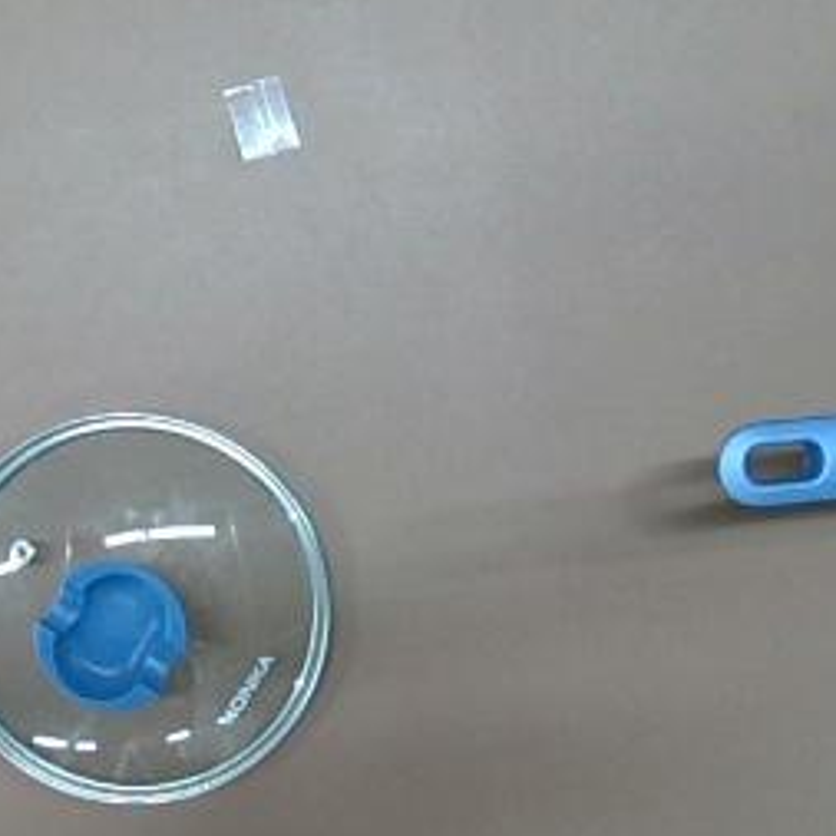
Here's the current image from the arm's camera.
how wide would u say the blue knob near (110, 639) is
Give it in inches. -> To grasp the blue knob near (110, 639), the gripper must open about 2.1 in.
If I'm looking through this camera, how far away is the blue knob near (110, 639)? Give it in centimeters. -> From where the picture was taken, the blue knob near (110, 639) is about 51.9 cm away.
